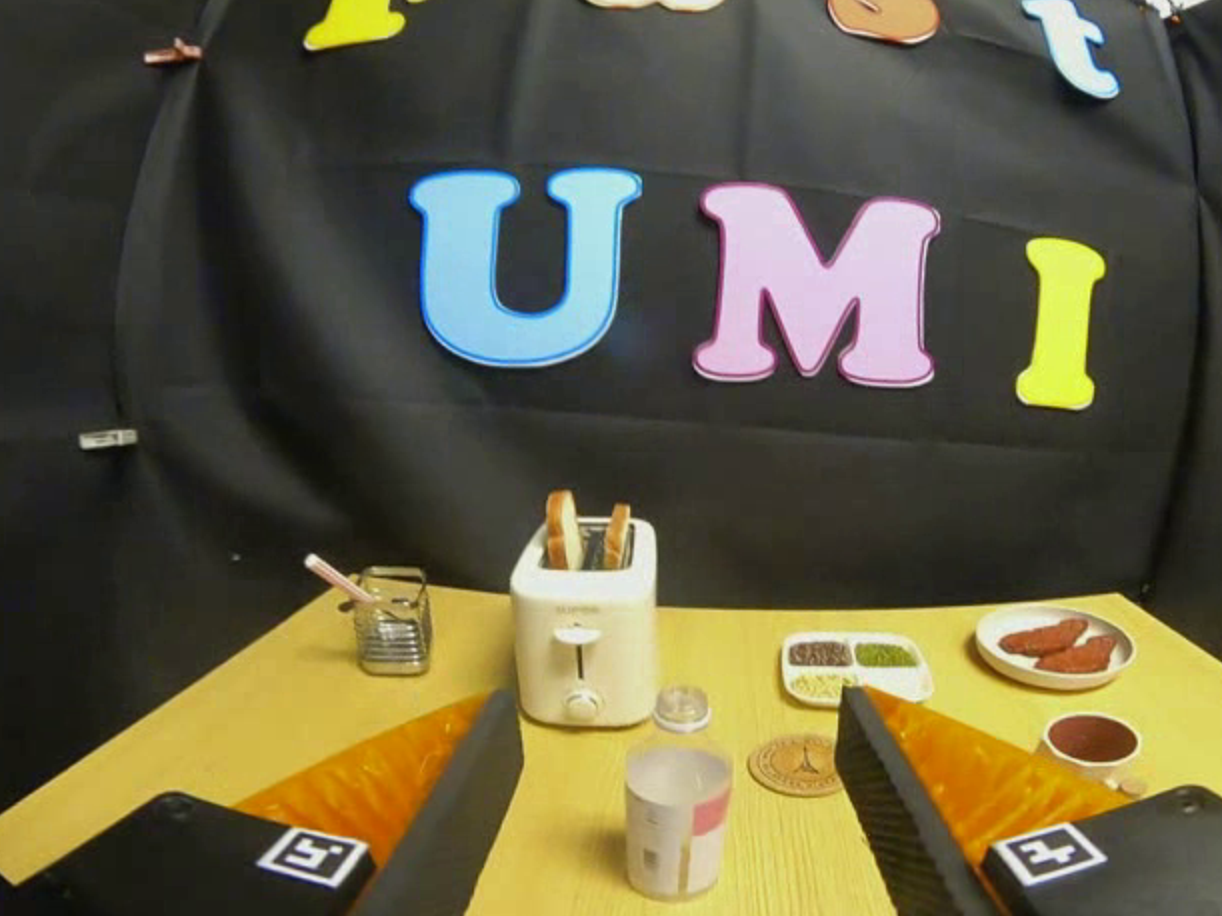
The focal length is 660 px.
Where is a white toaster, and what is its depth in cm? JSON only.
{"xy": [583, 611], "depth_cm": 48.8}
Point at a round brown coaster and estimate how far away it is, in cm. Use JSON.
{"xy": [797, 761], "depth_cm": 46.8}
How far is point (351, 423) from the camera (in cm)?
80.6
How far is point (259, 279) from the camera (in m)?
0.766
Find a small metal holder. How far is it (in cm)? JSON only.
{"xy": [397, 627], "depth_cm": 56.3}
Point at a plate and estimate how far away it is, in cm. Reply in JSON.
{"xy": [1027, 617], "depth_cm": 73.4}
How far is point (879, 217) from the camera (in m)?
0.883
